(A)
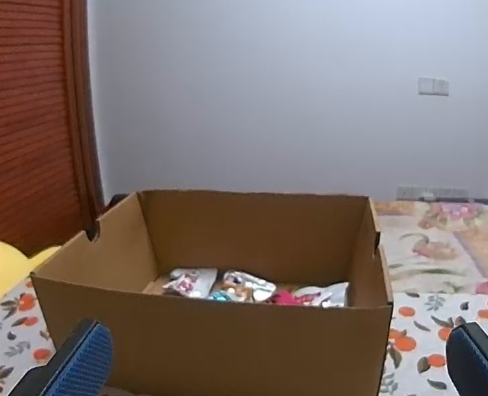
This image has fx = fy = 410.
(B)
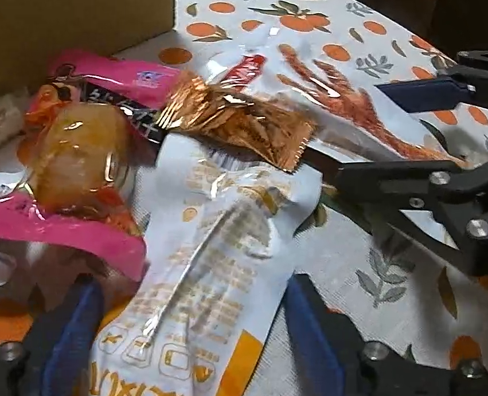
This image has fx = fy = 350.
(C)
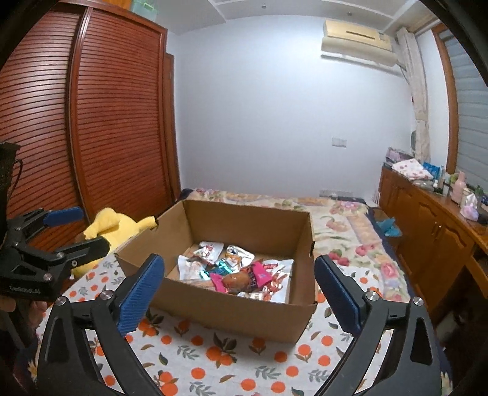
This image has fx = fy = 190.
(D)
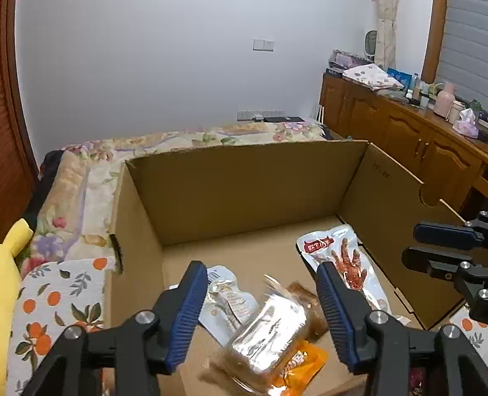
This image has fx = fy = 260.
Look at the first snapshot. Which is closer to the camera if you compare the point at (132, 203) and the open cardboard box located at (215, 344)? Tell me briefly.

It's the open cardboard box located at (215, 344).

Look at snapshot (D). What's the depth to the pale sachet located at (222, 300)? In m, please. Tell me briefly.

Its depth is about 0.235 m.

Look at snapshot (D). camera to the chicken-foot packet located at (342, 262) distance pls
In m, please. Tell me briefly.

It's roughly 0.281 m from the lens.

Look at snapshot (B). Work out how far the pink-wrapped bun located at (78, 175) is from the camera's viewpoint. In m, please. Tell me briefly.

Maybe 0.113 m.

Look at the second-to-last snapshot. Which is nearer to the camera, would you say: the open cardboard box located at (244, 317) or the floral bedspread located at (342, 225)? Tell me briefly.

The open cardboard box is nearer.

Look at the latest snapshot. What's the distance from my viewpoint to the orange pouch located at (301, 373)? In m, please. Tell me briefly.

Around 0.167 m.

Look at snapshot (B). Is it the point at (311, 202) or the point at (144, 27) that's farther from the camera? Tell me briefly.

The more distant is the point at (144, 27).

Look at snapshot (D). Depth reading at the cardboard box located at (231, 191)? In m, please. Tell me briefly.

The camera is 0.294 m from the cardboard box located at (231, 191).

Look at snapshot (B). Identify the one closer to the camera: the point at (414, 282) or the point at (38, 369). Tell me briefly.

Pretty sure it's the point at (38, 369).

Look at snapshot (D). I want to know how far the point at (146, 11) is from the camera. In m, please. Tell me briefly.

Looks like 1.331 m.

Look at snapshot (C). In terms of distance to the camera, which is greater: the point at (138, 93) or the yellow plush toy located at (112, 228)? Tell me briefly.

The point at (138, 93) is deeper.

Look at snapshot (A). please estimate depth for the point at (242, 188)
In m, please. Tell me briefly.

I'd say 2.349 m.

